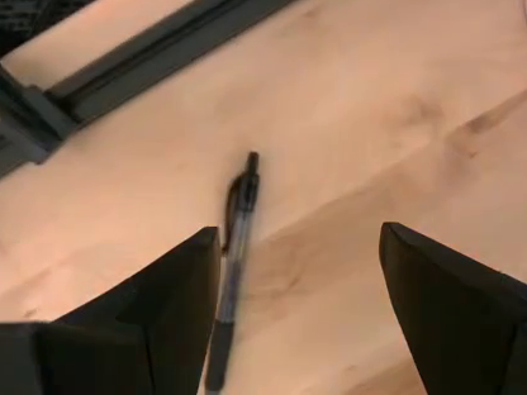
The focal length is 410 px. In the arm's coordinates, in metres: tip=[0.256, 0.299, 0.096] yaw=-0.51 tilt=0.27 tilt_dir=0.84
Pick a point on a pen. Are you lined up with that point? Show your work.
Pen: pixel (241, 199)
Spot straight below the gripper: (270, 191)
Offset right in the image ≈ -0.014 m
Offset up in the image ≈ -0.003 m
Image right, in the arm's axes = (cos(yaw), sin(yaw)) = (cos(-0.51), sin(-0.51)) = (0.873, -0.488)
Image up, in the arm's axes = (-sin(yaw), cos(yaw)) = (0.488, 0.873)
Move = offset right × image right + offset up × image up = -0.014 × (0.873, -0.488) + (-0.003) × (0.488, 0.873) = (-0.014, 0.004) m
New position = tip + move = (0.256, 0.299) + (-0.014, 0.004) = (0.242, 0.303) m
Length of the move = √((-0.014)² + 0.004²) = 0.015 m
Lined up (within 0.02 m)? 0.015 < 0.02, so yes
